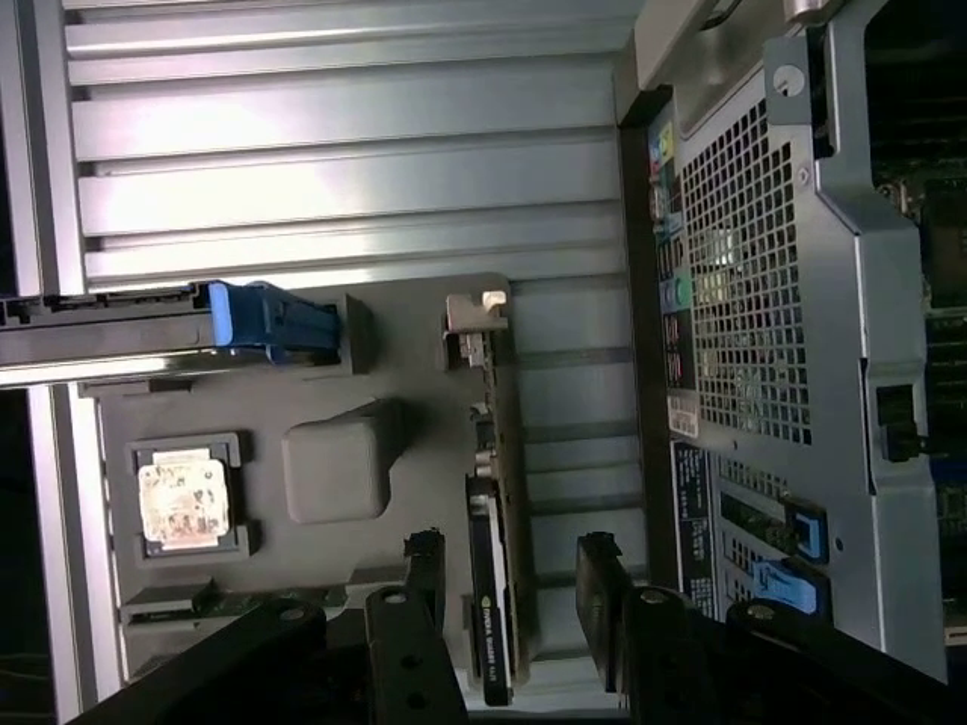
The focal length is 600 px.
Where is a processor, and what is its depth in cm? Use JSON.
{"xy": [183, 502], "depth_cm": 29.5}
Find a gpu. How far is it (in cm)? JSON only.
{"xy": [493, 559], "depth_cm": 23.9}
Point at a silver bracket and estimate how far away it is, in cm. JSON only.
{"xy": [476, 310], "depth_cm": 19.3}
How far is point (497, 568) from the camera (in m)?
0.239
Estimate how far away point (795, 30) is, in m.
0.166
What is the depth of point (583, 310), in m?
0.320
